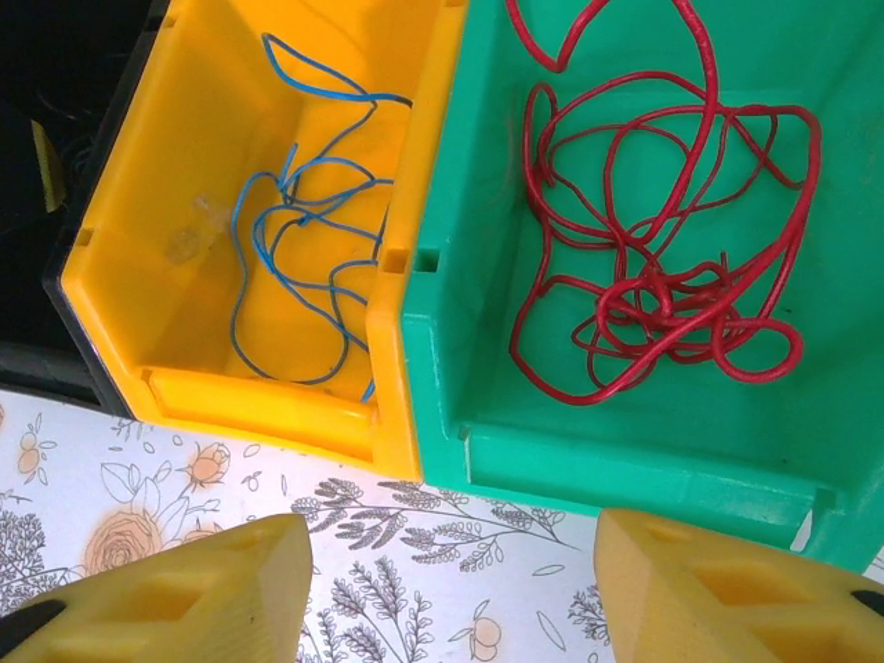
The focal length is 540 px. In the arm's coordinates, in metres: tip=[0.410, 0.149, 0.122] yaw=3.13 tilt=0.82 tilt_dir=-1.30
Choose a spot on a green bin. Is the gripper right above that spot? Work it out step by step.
Green bin: pixel (594, 470)
Spot straight below the gripper: (535, 528)
Error right in the picture: about 0.023 m
Error up in the picture: about 0.015 m
Picture right, in the arm's axes = (cos(yaw), sin(yaw)) = (cos(3.13), sin(3.13)) = (-1.000, 0.012)
Picture up, in the arm's axes = (-sin(yaw), cos(yaw)) = (-0.012, -1.000)
Move = error right * picture right + error up * picture up = 0.023 * (-1.000, 0.012) + 0.015 * (-0.012, -1.000) = (-0.023, -0.015) m
Goal = tip + move = (0.410, 0.149) + (-0.023, -0.015) = (0.387, 0.134) m
Distance to move = sqrt((-0.023)^2 + (-0.015)^2) = 0.027 m
Lined up (within 0.02 m)? 0.027 >= 0.02, so no
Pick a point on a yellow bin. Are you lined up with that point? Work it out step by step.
Yellow bin: pixel (263, 401)
Spot straight below the gripper: (535, 528)
Error right in the picture: about -0.084 m
Error up in the picture: about 0.042 m
Picture right, in the arm's axes = (cos(yaw), sin(yaw)) = (cos(3.13), sin(3.13)) = (-1.000, 0.012)
Picture up, in the arm's axes = (-sin(yaw), cos(yaw)) = (-0.012, -1.000)
Move = error right * picture right + error up * picture up = -0.084 * (-1.000, 0.012) + 0.042 * (-0.012, -1.000) = (0.083, -0.043) m
Goal = tip + move = (0.410, 0.149) + (0.083, -0.043) = (0.493, 0.106) m
Distance to move = sqrt(0.083^2 + (-0.043)^2) = 0.093 m
Lined up (within 0.02 m)? 0.093 >= 0.02, so no
